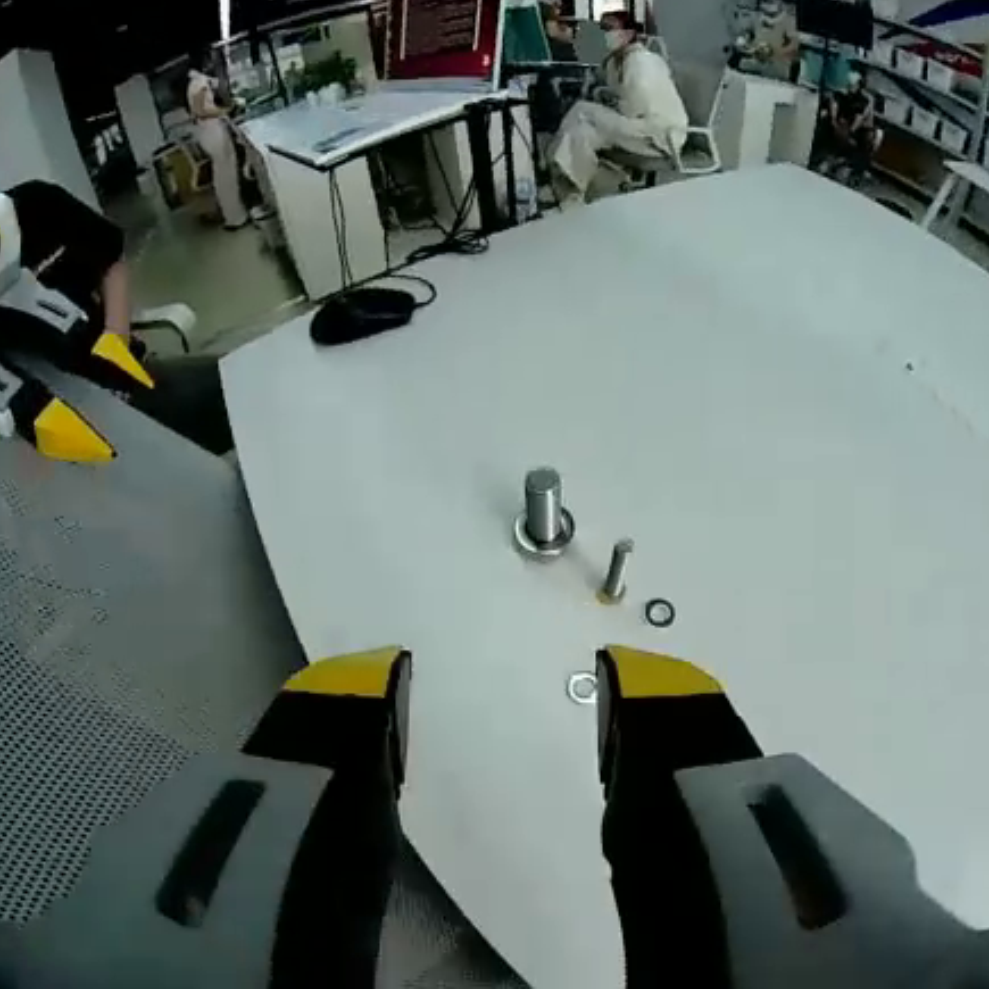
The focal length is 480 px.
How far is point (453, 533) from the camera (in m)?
0.313
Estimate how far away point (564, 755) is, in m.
0.211
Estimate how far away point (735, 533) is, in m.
0.282
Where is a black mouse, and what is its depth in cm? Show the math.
Position in the image: (369, 310)
Edge pixels: (310, 329), (412, 295)
Size in the image = √((412 - 310)² + (329 - 295)²) = 108 px
Real size ≈ 11.2 cm
Distance = focal length · real size / size in the image = 480 · 11.2 / 108 = 49.8 cm
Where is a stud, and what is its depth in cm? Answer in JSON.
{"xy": [544, 512], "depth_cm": 25.9}
